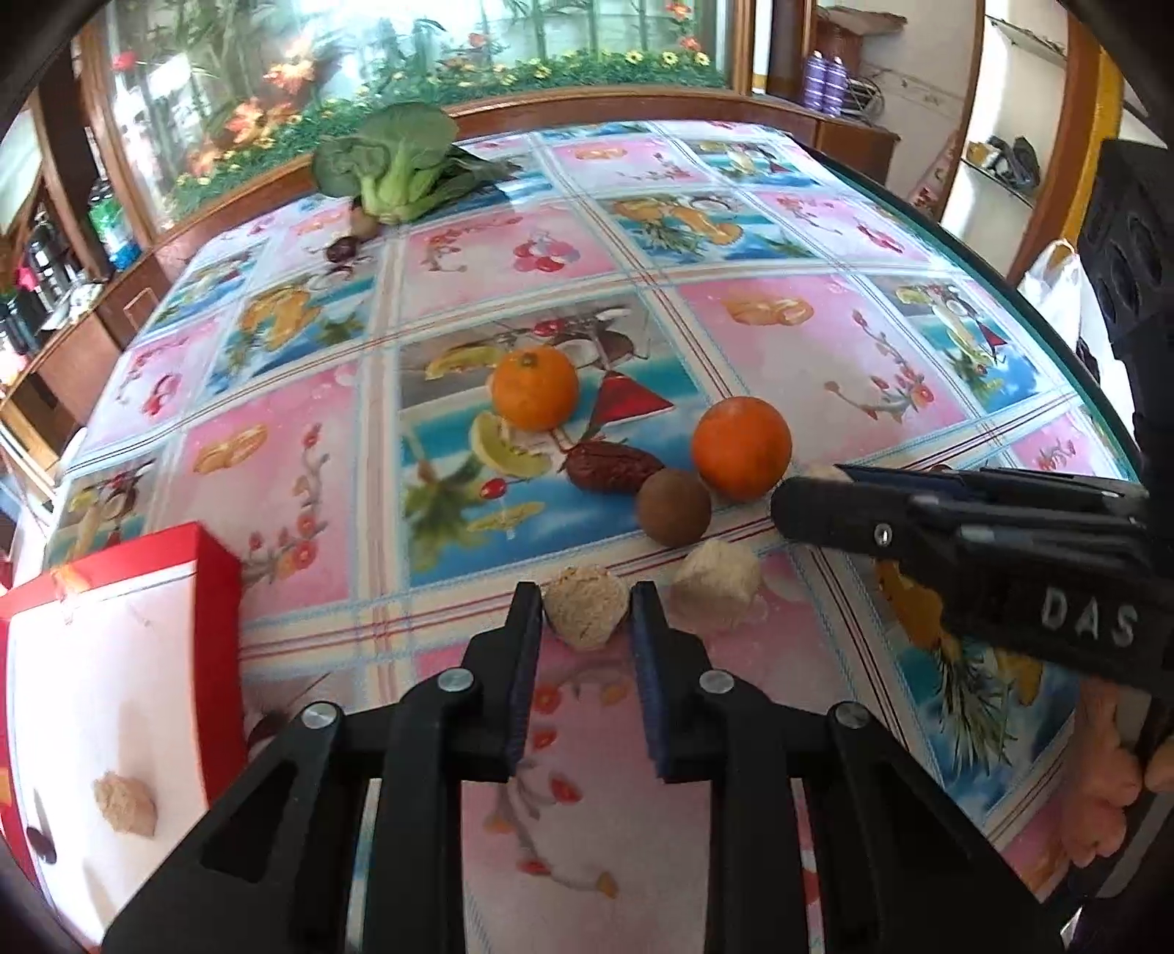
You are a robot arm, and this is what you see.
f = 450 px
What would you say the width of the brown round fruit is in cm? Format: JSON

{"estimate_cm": 2.2}

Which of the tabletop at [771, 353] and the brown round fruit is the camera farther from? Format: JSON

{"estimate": "tabletop"}

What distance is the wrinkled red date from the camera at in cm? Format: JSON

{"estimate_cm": 14.1}

